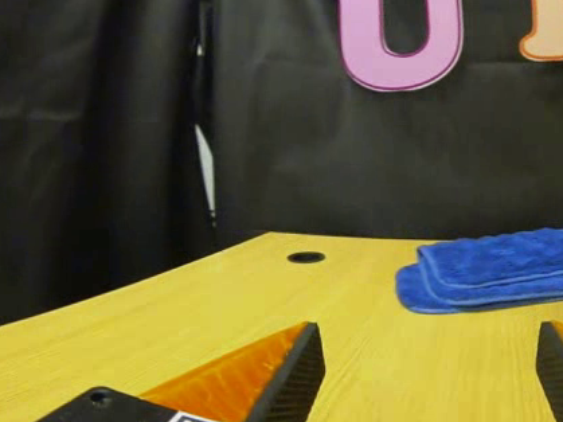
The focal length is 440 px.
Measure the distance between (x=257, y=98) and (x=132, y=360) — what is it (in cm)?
66.6

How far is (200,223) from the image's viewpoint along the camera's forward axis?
962 mm

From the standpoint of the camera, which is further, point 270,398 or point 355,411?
point 355,411

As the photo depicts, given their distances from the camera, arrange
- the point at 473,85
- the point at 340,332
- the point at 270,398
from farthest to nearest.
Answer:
the point at 473,85 > the point at 340,332 > the point at 270,398

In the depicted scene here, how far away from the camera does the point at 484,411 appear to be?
237mm

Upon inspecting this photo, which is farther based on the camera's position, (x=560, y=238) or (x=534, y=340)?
(x=560, y=238)

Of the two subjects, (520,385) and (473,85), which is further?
(473,85)

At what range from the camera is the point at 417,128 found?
760 millimetres

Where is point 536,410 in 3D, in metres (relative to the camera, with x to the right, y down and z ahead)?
(0.148, 0.161, 0.222)

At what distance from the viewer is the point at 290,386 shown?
0.126 meters

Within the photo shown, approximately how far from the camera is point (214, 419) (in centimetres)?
10.3

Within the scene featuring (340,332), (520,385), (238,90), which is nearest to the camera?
(520,385)

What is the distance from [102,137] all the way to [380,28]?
60.7 cm

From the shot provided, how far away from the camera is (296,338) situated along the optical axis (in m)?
0.150

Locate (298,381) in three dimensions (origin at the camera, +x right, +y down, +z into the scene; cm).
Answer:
(0.1, 6.4, 13.4)

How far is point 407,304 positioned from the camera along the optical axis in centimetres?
42.4

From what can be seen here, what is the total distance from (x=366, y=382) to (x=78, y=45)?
79.8cm

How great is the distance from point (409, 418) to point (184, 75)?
0.835m

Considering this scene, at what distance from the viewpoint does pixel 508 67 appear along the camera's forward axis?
24.90 inches

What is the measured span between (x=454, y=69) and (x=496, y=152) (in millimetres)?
193

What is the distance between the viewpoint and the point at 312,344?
152 mm

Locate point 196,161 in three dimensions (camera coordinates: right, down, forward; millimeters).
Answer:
(-190, -113, 938)

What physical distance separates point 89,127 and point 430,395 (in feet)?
2.520
